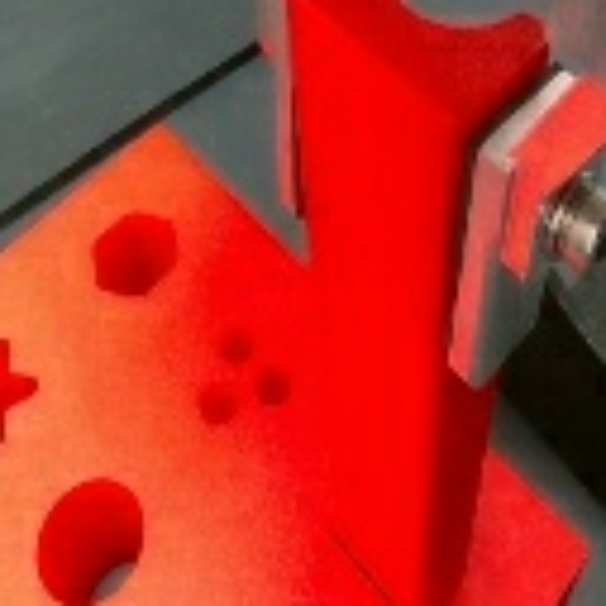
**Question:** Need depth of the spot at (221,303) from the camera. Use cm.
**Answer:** 29.5 centimeters

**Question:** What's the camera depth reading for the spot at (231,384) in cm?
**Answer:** 27.7 centimeters

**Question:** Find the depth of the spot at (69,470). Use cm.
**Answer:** 26.3 centimeters

